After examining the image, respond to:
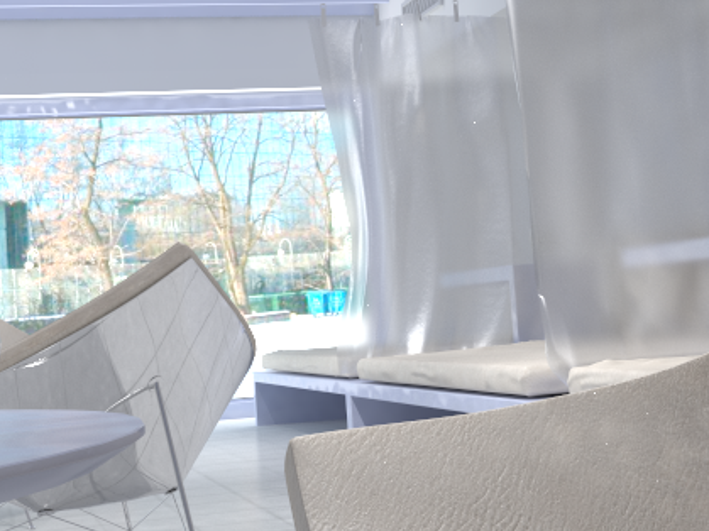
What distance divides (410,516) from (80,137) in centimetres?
956

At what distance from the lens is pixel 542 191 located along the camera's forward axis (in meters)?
4.29

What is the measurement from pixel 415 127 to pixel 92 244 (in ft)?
15.5

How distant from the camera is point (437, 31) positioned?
656cm

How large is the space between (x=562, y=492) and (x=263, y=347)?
9.54 meters

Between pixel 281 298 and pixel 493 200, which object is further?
pixel 281 298

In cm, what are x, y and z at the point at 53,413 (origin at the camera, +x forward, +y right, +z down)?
(96, -19, 9)

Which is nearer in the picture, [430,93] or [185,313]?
[185,313]

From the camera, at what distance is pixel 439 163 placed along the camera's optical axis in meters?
6.51

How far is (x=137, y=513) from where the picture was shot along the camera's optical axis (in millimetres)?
4869

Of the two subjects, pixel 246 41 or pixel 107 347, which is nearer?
pixel 107 347

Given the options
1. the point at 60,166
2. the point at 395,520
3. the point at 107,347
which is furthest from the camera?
the point at 60,166

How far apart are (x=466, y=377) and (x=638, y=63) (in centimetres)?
118

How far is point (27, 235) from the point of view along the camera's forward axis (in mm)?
10574

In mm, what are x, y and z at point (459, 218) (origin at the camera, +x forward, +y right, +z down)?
(6547, 458, -205)

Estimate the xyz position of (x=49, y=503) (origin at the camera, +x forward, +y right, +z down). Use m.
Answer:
(3.24, -0.64, 0.50)

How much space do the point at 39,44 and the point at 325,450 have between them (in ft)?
25.6

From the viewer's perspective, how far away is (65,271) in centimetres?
1063

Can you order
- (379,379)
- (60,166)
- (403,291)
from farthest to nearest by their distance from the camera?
(60,166), (403,291), (379,379)

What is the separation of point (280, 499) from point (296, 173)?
6.28 metres

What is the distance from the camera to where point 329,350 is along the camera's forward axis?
7897mm

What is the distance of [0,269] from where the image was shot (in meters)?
10.5

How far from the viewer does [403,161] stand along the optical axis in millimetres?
6493
